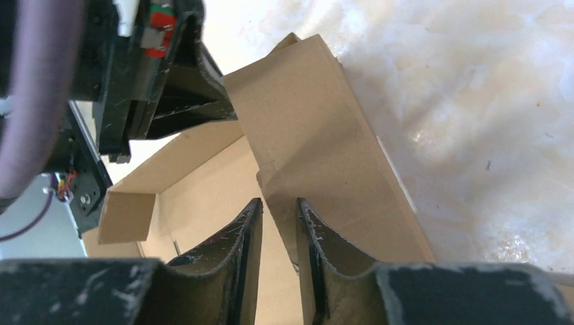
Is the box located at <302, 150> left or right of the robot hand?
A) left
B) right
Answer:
B
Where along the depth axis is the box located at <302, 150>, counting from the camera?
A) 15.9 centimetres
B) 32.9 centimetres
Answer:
A
